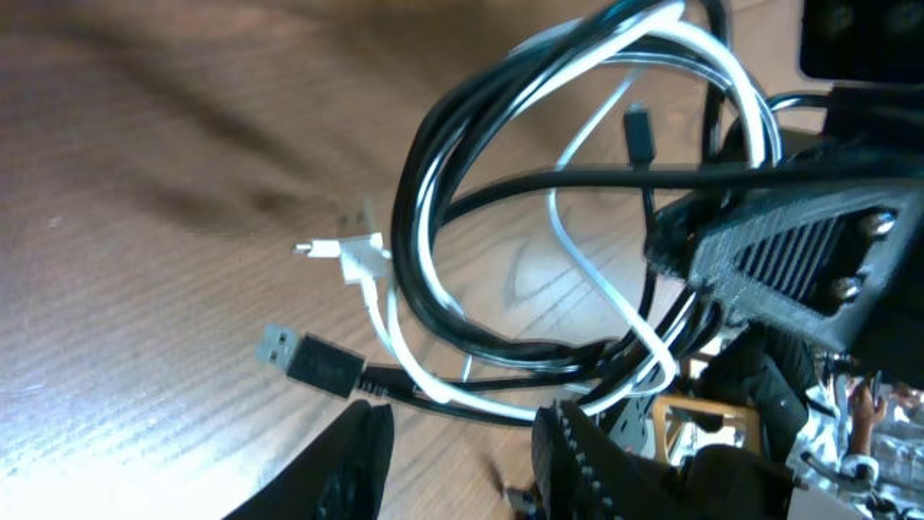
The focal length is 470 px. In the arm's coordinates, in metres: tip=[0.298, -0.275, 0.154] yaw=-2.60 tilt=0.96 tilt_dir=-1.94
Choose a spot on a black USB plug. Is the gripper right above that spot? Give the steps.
Black USB plug: at (312, 358)
Going straight down, the gripper lands at: (184, 352)
Gap right in the picture: about 0.004 m
Gap up in the picture: about 0.007 m
Picture right, in the arm's axes = (cos(yaw), sin(yaw)) = (cos(-2.60), sin(-2.60)) = (-0.857, -0.516)
Picture up, in the arm's axes = (-sin(yaw), cos(yaw)) = (0.516, -0.857)
Move = gap right * picture right + gap up * picture up = 0.004 * (-0.857, -0.516) + 0.007 * (0.516, -0.857) = (0.000, -0.008) m
New position = tip + move = (0.298, -0.275) + (0.000, -0.008) = (0.298, -0.283) m
Length of the move = sqrt(0.000^2 + (-0.008)^2) = 0.008 m
Lined up (within 0.02 m)? 0.008 < 0.02, so yes
